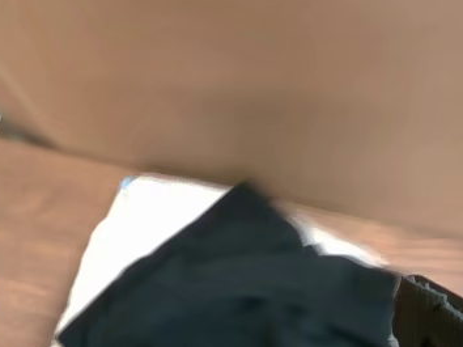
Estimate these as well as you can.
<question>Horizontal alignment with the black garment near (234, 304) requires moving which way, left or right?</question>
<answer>Right.</answer>
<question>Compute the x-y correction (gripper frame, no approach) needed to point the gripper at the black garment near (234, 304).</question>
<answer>Right: 29 mm; down: 164 mm.</answer>
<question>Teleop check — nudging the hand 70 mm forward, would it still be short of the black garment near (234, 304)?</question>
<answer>Yes.</answer>
